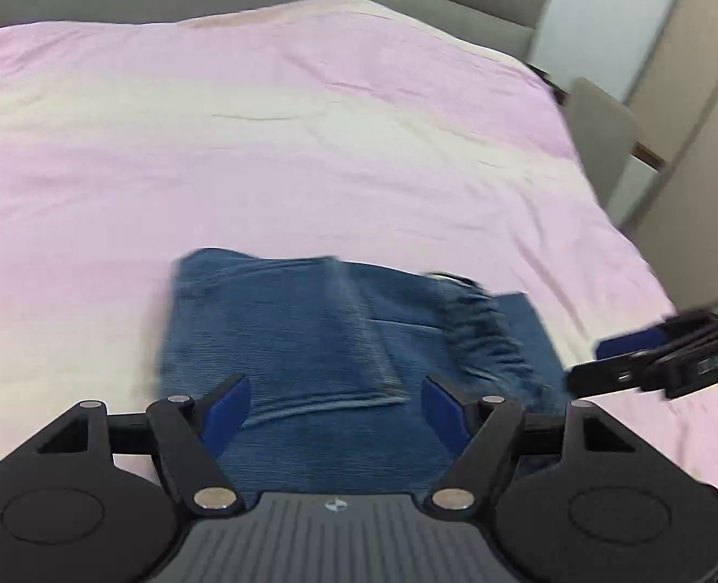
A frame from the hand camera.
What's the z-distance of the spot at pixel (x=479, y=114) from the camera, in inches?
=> 28.6 in
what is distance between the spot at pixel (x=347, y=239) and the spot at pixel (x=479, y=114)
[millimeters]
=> 525 mm
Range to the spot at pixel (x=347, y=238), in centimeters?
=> 38.4 cm
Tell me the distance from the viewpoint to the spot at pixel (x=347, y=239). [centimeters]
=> 38.2 cm
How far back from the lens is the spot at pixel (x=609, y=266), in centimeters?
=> 55.6 cm
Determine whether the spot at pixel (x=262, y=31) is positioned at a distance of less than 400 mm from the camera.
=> no
